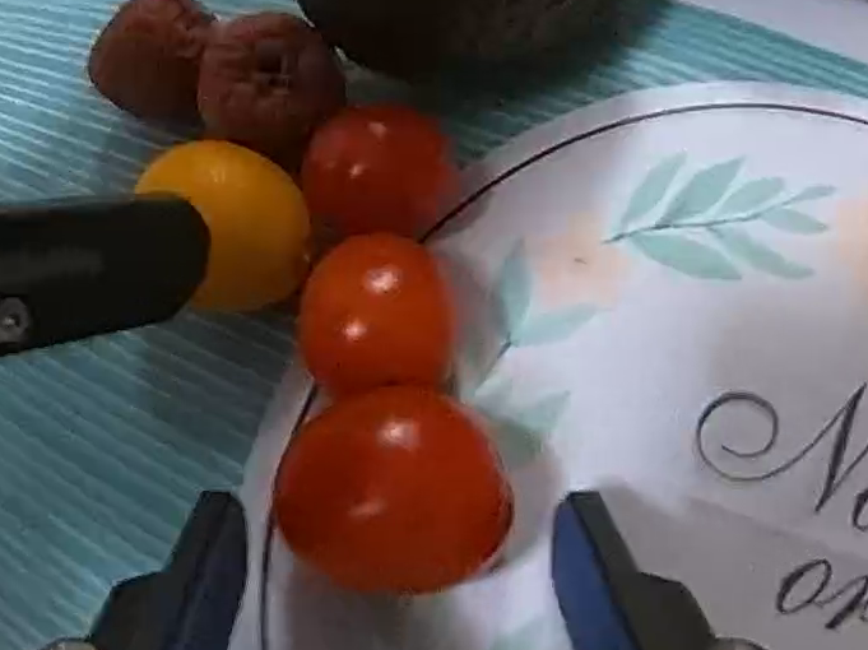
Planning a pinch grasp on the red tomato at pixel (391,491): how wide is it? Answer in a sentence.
The real-world width of the red tomato at pixel (391,491) is close to 3.5 centimetres.

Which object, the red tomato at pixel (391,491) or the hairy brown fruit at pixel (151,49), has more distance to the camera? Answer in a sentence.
When the red tomato at pixel (391,491) and the hairy brown fruit at pixel (151,49) are compared by camera distance, the farther is the hairy brown fruit.

